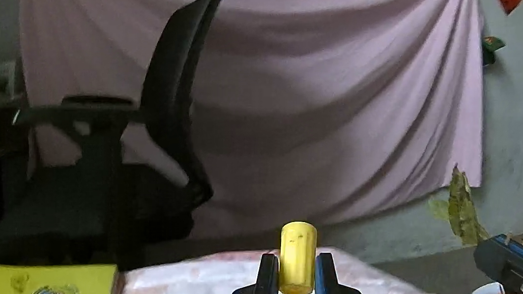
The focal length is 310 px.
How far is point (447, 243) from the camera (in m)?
1.497
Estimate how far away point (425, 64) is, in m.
1.107
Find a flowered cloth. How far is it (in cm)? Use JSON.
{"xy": [172, 292], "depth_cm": 27.5}
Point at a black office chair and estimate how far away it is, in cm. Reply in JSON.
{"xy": [107, 190], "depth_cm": 39.3}
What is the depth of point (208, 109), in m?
0.915
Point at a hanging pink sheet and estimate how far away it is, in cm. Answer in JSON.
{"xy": [321, 89], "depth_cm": 102.0}
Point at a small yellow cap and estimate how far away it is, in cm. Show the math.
Position in the image: (297, 265)
Edge pixels: (279, 257), (315, 260)
Span in the image = √((315 − 279)² + (260 − 257)²) = 36 px
Real span ≈ 1.5 cm
Distance = focal length × real span / span in the image = 310 × 1.5 / 36 = 12.9 cm
